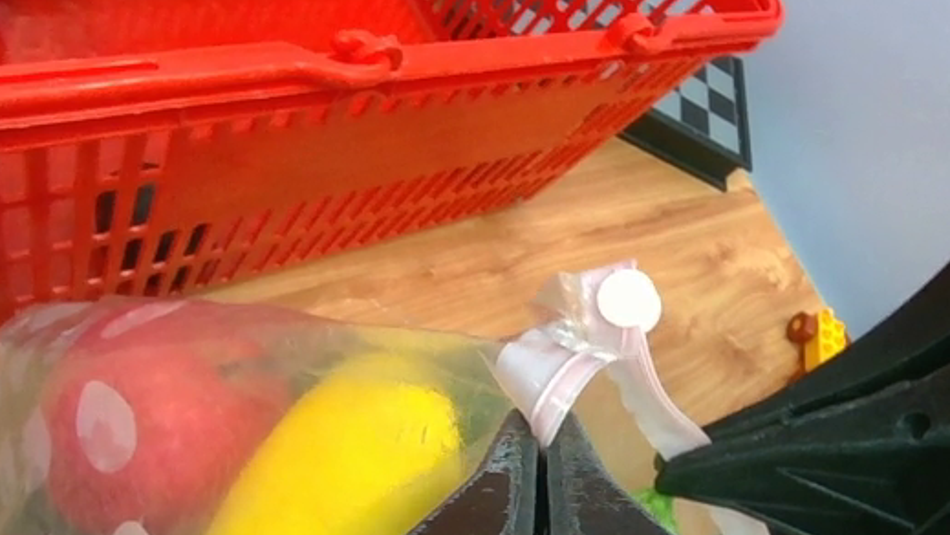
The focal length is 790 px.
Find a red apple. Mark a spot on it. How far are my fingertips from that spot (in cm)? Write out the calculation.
Where the fingertips would meet: pixel (543, 428), depth ≈ 14.9 cm
Red apple: pixel (161, 396), depth ≈ 26.0 cm
Forward = object depth - fingertip depth = 26.0 - 14.9 = 11.1 cm
Right of the fingertips ≈ -12.7 cm
Down from the fingertips ≈ 0.3 cm
Distance = √(forward² + right² + down²) = √(11.1² + (-12.7)² + 0.3²) = 16.9 cm
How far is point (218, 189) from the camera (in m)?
0.33
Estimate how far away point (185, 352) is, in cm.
27.1
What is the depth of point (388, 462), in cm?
21.6
